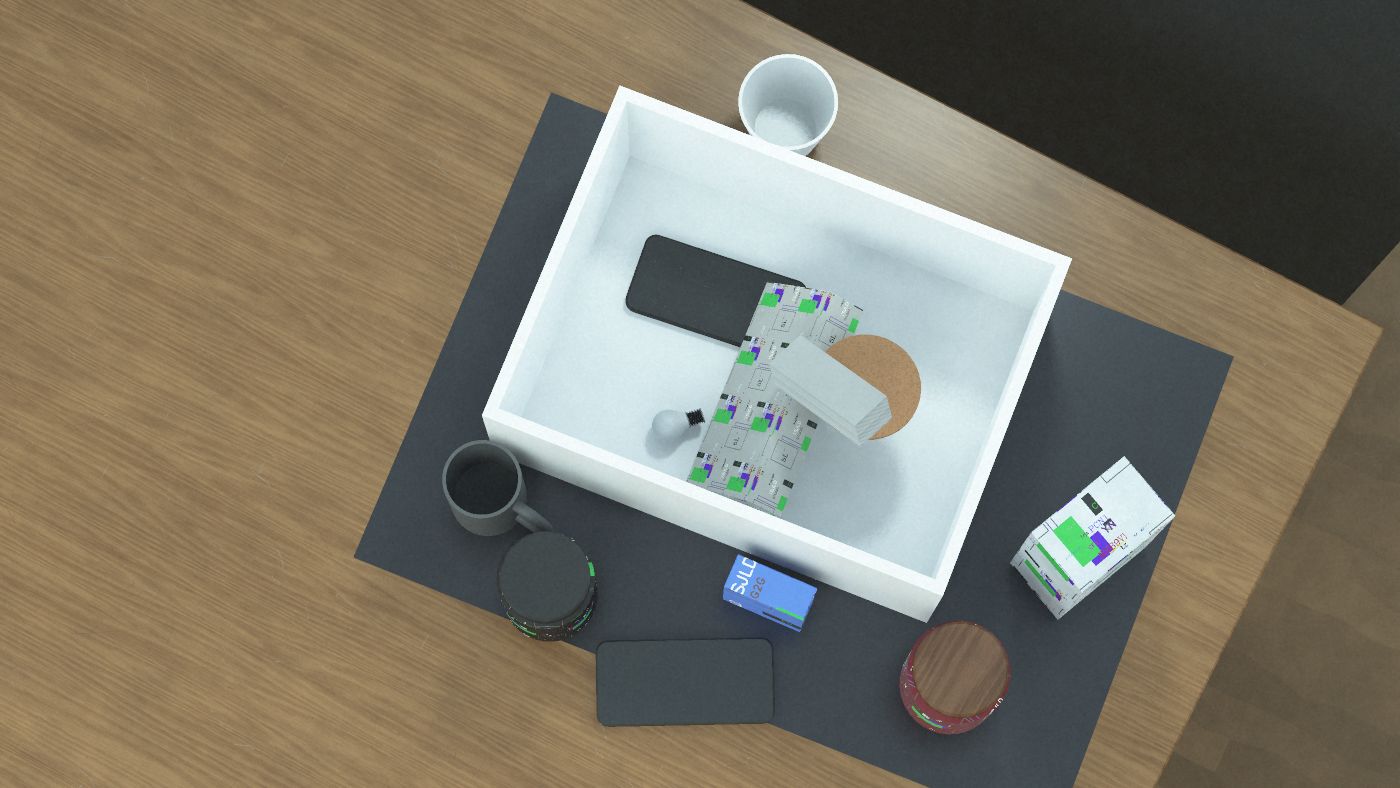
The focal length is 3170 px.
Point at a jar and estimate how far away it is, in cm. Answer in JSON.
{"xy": [547, 586], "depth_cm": 259.7}
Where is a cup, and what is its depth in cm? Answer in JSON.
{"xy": [788, 102], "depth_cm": 279.6}
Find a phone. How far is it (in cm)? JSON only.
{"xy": [698, 289], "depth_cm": 275.4}
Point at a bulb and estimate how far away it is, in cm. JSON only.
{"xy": [674, 424], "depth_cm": 271.0}
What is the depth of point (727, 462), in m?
2.669
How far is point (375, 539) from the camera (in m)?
2.720
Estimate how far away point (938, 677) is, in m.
2.576
